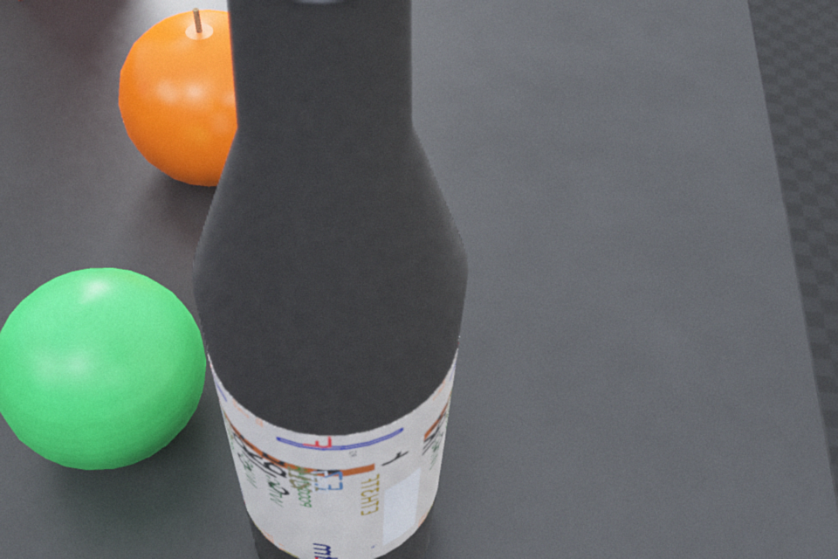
- Estimate the camera's range to the ball near [99, 369]. A rough figure will do.
- Around 27 centimetres.
- which of the surface at [303, 521] and the surface at [302, 313] does the camera see from farther away
- The surface at [303, 521].
- What distance separates the surface at [165, 124] from the ball near [99, 369]? A rough figure will do.
- Around 12 centimetres.
